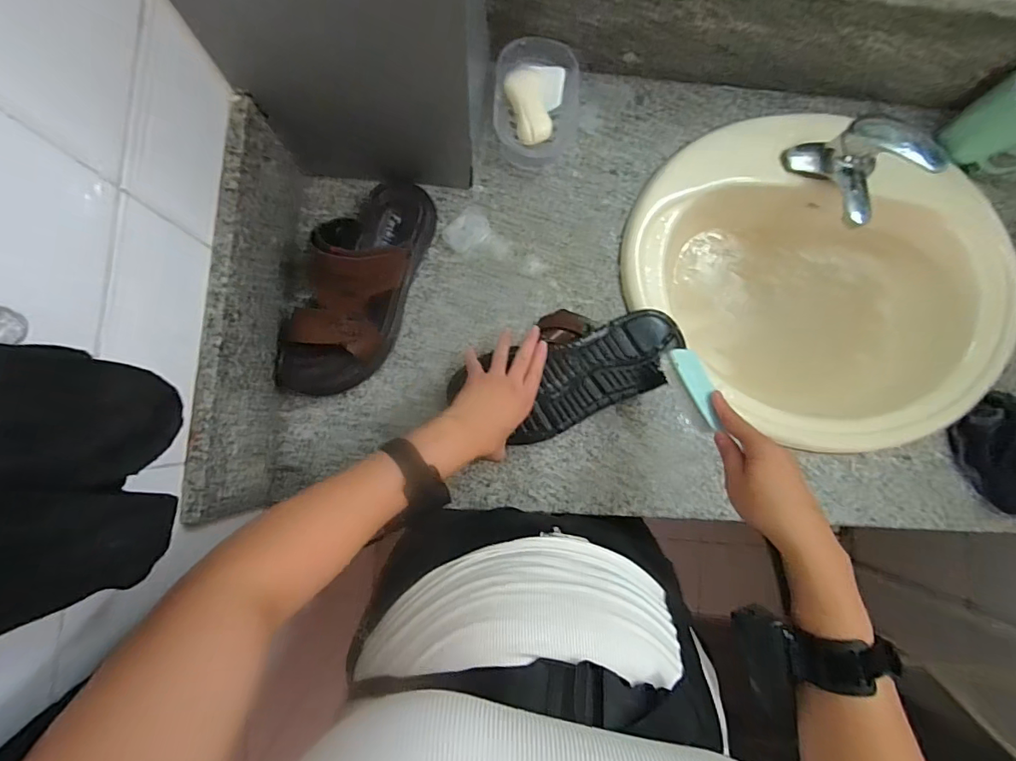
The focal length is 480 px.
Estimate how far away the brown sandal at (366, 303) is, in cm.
56.2
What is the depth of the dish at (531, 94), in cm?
61.6
